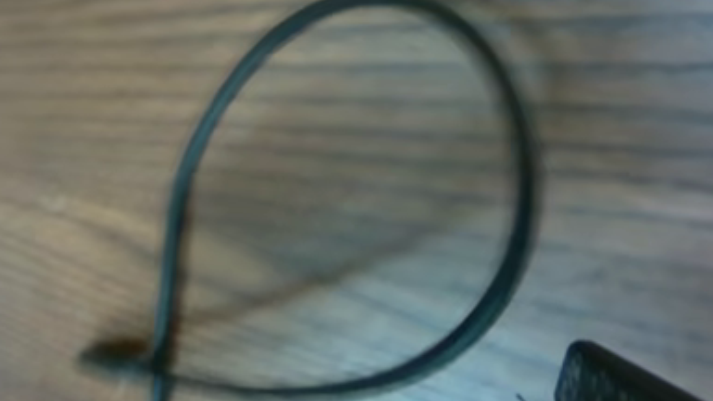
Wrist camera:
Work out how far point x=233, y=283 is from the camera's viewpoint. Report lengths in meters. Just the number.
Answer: 0.167
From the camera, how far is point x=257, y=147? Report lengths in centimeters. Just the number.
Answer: 15.3
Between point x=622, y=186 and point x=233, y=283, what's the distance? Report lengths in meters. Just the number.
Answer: 0.099
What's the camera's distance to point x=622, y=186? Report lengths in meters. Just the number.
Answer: 0.134
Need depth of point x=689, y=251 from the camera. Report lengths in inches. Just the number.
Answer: 5.3
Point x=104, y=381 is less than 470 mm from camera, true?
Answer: yep
